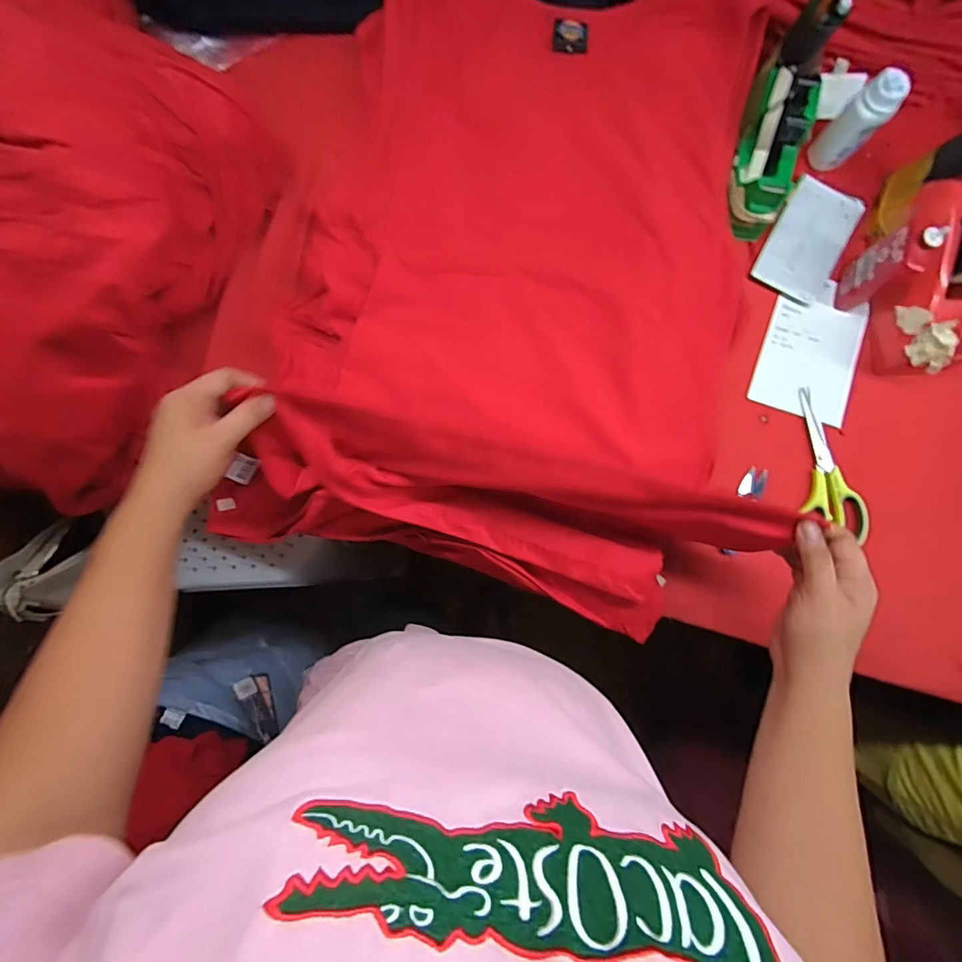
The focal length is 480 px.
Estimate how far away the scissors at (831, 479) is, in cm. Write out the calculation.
Opposite edges: (799, 395), (868, 534)
True size parallel to the image plane ≈ 18.0 cm
Apparent size = √((868 - 799)² + (534 - 395)²) = 155 px
Distance from the camera = focal length × true size / apparent size = 480 × 18.0 / 155 = 55.7 cm
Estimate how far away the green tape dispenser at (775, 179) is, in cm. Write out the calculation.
Opposite edges: (792, 70), (745, 241)
True size parallel to the image plane ≈ 19.6 cm
Apparent size = √((792 - 745)² + (241 - 70)²) = 177 px
Distance from the camera = focal length × true size / apparent size = 480 × 19.6 / 177 = 53.2 cm
